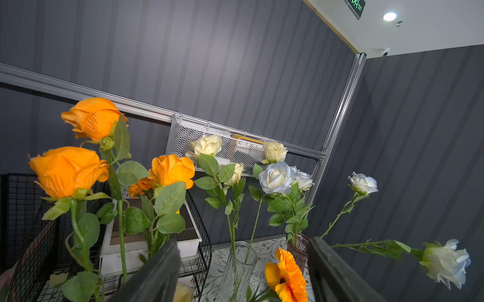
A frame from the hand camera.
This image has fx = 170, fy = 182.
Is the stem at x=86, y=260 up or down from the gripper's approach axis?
down
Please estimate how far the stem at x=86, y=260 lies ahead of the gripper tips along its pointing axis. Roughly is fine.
7cm
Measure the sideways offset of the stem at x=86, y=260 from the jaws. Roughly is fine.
left 19cm
